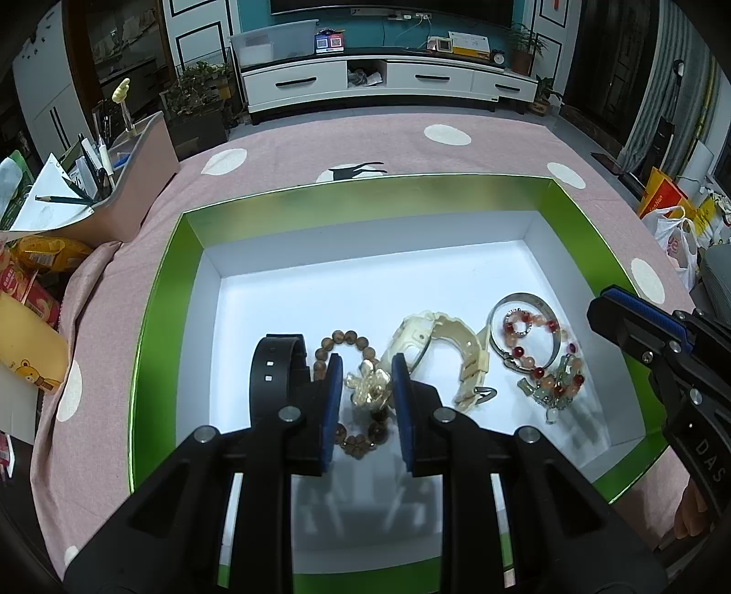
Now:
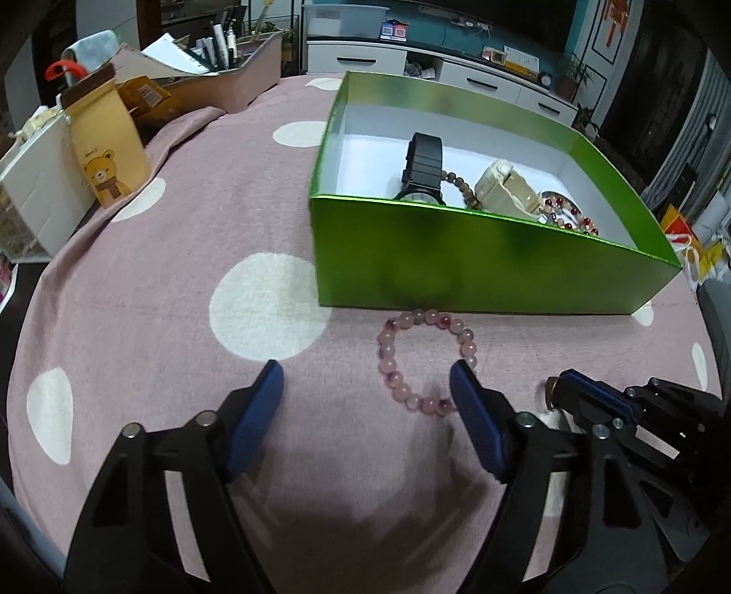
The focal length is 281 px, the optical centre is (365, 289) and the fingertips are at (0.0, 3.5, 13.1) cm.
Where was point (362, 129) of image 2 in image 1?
[236, 268]
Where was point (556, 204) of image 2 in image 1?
[521, 324]
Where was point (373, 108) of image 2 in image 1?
[242, 243]
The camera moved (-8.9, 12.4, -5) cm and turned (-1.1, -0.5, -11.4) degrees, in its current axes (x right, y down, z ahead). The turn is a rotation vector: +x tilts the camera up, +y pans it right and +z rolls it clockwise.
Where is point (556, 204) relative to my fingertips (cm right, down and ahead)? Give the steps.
Match in image 1: (521, 324)
Lens distortion: too large to triangulate
Depth by eye ~ 22.6 cm
Right of the camera ~ 19.2 cm
Down from the camera ~ -8.6 cm
Offset = (right, down, depth) - fingertips = (19.2, -8.6, 22.6) - (0.0, 3.5, 13.1) = (19.2, -12.1, 9.5) cm
Between the fingers? no
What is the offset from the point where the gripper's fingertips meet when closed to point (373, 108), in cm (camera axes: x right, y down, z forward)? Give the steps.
Match in image 1: (242, 243)
Lens distortion: too large to triangulate
Depth by eye ~ 23.1 cm
Right of the camera ~ 0.8 cm
Down from the camera ~ -17.5 cm
Offset = (right, down, depth) - fingertips = (0.8, -17.5, 23.1) - (0.0, 3.5, 13.1) = (0.8, -21.0, 10.0) cm
Between the fingers? no
